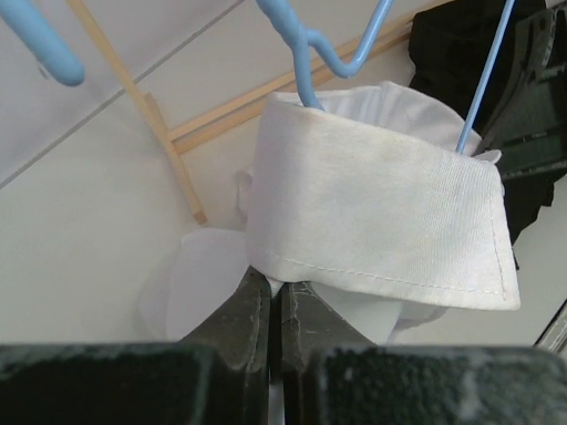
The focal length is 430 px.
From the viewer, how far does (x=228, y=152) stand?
624 mm

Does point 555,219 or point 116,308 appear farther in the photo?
point 116,308

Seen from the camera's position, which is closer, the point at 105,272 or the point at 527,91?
the point at 527,91

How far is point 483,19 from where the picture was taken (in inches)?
20.96

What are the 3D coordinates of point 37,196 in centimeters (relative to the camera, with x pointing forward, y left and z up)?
(66.4, 38.2, 2.5)

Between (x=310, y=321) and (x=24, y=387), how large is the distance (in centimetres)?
6.2

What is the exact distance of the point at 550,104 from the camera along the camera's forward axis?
277 mm

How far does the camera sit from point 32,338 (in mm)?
530

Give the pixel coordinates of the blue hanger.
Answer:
(302, 47)

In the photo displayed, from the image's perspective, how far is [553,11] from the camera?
259 mm

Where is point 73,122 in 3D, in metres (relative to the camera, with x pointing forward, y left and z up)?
(0.740, 0.362, 0.156)

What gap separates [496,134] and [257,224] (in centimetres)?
23.6

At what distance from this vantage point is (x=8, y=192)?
0.684 meters

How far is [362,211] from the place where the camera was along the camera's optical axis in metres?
0.112

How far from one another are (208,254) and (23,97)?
1.452ft

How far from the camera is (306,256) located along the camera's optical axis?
0.349ft

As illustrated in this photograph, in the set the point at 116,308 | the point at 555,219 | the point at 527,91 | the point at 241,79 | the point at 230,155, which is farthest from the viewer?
the point at 241,79

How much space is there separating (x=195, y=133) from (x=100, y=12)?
0.883ft
